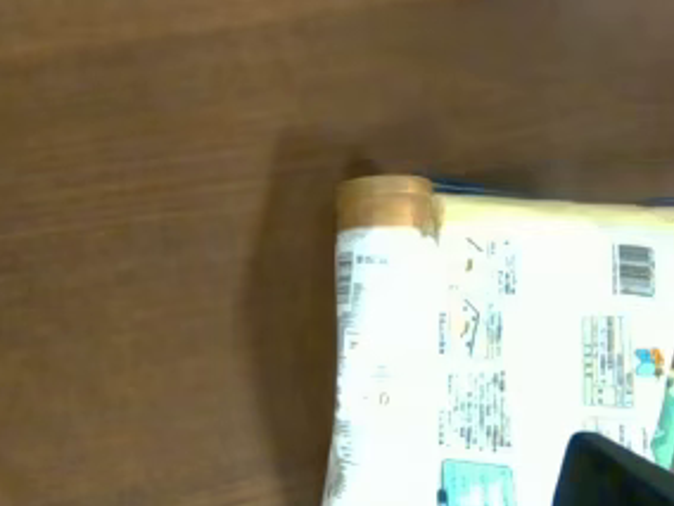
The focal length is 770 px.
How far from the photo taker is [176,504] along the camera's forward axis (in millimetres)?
394

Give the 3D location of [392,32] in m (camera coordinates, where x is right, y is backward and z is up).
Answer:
(0.031, -0.451, 0.127)

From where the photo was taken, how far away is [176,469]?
0.396 metres

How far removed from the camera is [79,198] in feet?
1.296

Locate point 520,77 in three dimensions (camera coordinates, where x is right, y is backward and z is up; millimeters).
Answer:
(103, -469, 102)

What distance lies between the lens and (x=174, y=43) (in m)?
0.417

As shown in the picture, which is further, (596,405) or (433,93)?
(433,93)

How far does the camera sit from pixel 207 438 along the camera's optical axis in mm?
402

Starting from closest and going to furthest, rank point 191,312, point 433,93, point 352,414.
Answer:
point 352,414 < point 191,312 < point 433,93

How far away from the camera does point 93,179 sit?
0.398m

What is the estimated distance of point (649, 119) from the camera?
19.15 inches

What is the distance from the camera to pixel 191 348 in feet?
1.325

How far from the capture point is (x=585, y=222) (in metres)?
0.393

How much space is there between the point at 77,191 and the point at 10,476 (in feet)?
0.494

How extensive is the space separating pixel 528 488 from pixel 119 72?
0.294 m

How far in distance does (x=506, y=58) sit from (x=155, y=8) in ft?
0.672

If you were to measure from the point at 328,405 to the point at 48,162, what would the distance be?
0.198 meters

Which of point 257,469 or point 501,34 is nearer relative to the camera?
point 257,469

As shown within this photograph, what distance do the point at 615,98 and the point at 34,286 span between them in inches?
13.73

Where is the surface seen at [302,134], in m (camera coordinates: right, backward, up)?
(-0.020, -0.431, 0.066)

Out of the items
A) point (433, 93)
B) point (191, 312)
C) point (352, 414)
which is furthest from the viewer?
point (433, 93)

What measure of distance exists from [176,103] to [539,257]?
20.1cm

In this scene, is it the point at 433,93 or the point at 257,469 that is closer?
the point at 257,469
